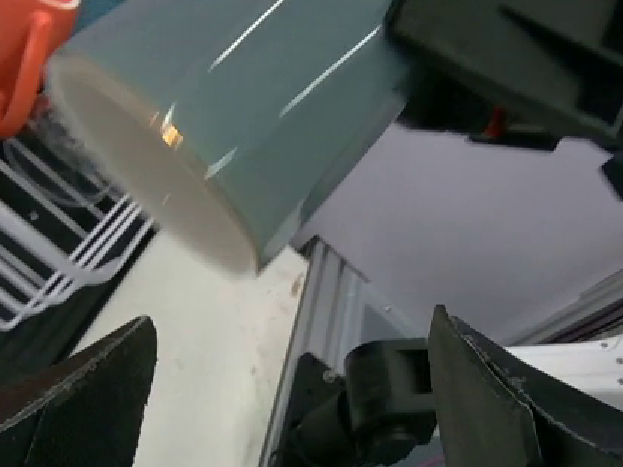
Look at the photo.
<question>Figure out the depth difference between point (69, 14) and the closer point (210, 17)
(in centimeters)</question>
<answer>24.3 cm</answer>
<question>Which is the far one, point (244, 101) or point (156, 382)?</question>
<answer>point (156, 382)</answer>
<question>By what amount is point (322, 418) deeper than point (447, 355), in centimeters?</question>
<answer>34.7 cm</answer>
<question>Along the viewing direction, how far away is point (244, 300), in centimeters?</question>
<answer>60.7 cm</answer>
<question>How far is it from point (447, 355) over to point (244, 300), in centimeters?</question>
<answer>48.3 cm</answer>
